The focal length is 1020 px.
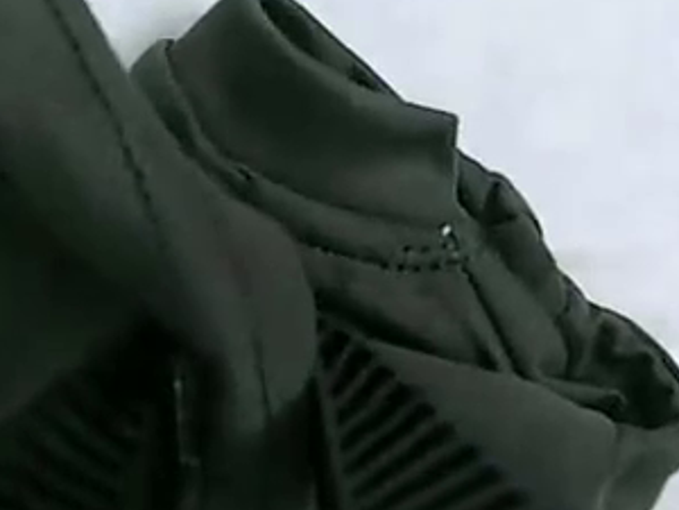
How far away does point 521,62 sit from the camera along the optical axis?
18.7cm

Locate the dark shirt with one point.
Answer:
(324,150)

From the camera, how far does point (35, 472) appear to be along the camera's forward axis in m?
0.098

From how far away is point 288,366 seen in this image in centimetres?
11.9

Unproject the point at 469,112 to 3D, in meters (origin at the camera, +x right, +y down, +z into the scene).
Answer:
(0.024, -0.026, 0.188)

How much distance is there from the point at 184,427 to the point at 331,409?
1.7 cm

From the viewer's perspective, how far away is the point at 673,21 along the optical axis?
0.187m

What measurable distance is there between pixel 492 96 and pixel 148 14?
0.218 ft

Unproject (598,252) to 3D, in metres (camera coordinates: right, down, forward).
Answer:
(0.047, -0.001, 0.187)

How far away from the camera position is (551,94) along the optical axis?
18.7 cm

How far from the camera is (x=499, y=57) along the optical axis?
18.7cm

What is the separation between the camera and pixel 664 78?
0.186 metres

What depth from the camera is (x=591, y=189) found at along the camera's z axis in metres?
0.187
